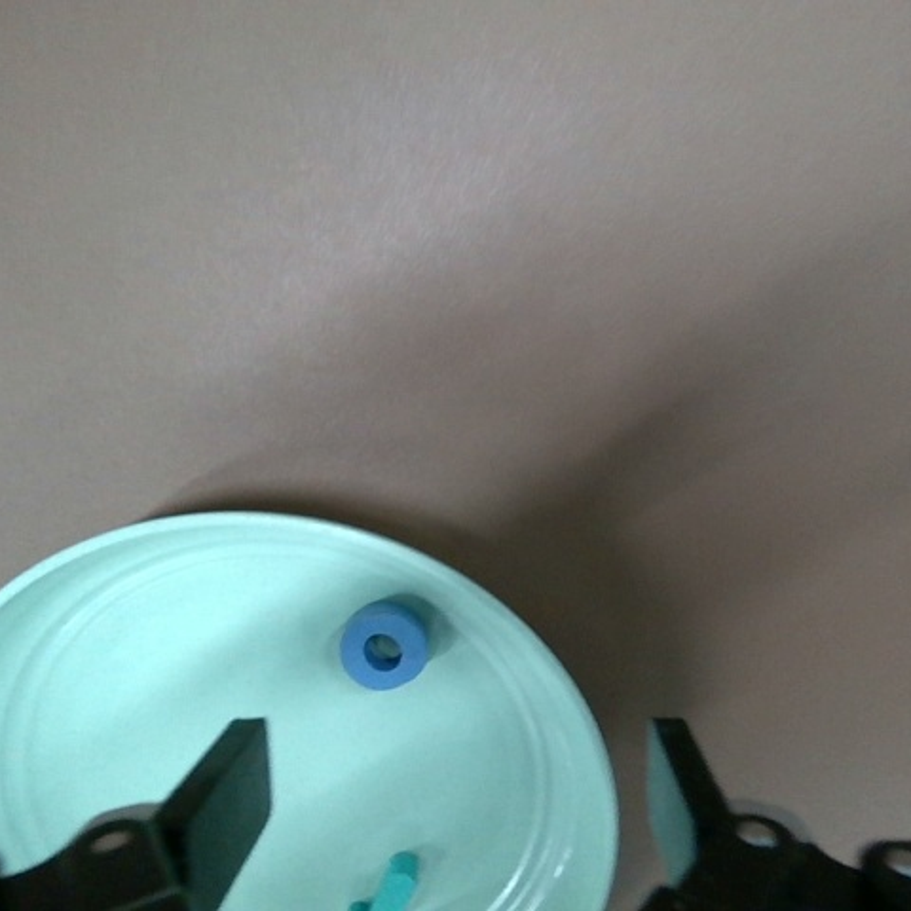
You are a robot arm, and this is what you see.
Q1. From the gripper's perspective, how far above or below its aim is the green plate at (67, 648) in meters?
A1. Nudge it 0.006 m up.

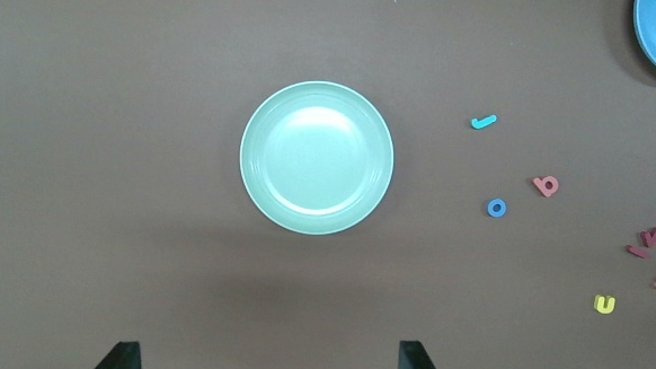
Q2. From the gripper's perspective, how far above or below its aim is the green plate at (317, 157) in meters?
A2. Nudge it 0.062 m up.

